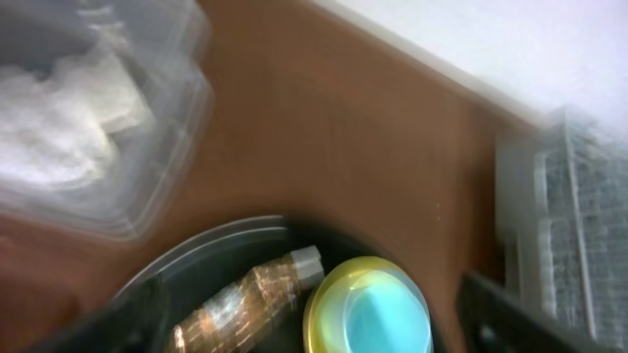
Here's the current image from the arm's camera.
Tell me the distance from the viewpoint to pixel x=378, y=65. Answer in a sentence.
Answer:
The depth of pixel x=378, y=65 is 468mm.
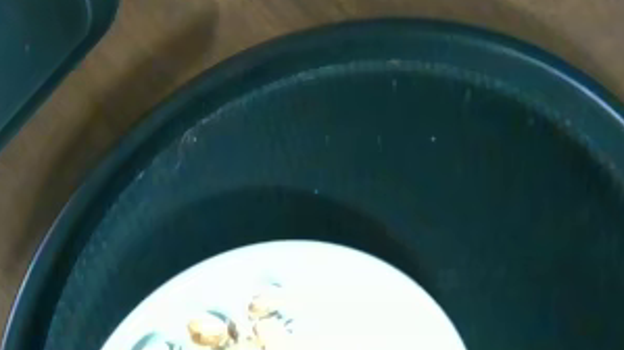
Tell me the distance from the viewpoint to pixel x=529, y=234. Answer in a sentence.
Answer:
The depth of pixel x=529, y=234 is 345mm.
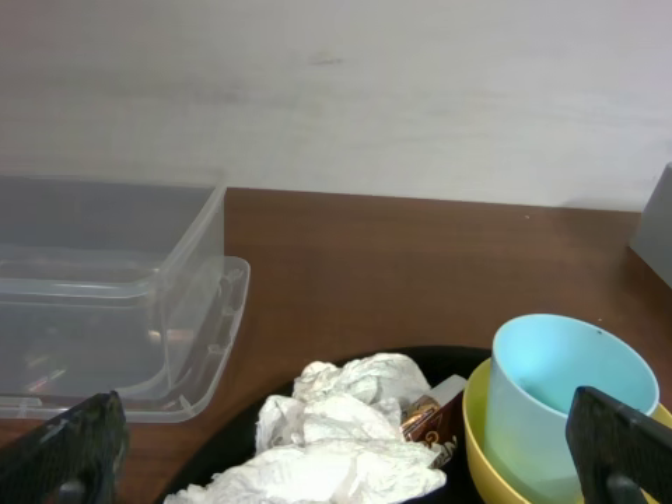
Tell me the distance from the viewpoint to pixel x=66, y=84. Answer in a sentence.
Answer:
The depth of pixel x=66, y=84 is 576mm.
